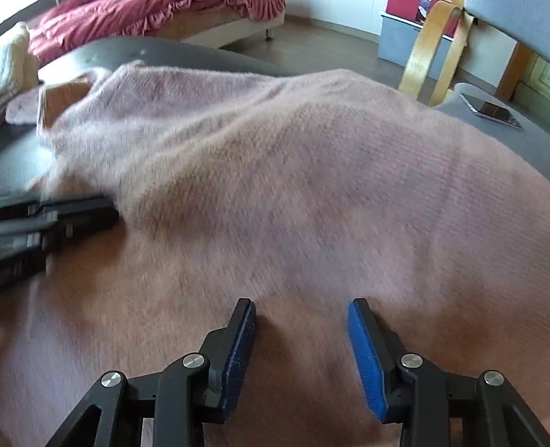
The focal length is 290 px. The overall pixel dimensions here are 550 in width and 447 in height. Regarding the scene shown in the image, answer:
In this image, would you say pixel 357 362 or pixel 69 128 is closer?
pixel 357 362

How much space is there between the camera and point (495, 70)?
57.05 inches

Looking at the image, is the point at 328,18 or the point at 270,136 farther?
the point at 328,18

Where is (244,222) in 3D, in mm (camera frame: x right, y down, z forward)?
(-14, -1, 130)

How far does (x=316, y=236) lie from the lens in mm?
123

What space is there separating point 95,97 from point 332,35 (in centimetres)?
232.8

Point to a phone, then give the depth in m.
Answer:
[491, 110], 0.439 m

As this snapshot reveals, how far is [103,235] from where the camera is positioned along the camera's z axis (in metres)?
0.141

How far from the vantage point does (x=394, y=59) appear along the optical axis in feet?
5.335

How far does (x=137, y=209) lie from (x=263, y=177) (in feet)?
0.238

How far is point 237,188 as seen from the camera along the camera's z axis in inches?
5.34

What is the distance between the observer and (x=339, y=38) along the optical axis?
6.203ft

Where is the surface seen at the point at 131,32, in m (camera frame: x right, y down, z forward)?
(-0.607, -0.786, 0.867)

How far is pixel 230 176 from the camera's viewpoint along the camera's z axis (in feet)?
0.456

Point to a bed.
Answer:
(156, 4)

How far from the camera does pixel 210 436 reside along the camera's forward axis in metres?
0.084

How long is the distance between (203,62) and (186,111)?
19.2 centimetres

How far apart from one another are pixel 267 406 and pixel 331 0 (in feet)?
8.756

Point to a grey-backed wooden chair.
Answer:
(545, 18)

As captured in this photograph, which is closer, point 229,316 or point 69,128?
point 229,316
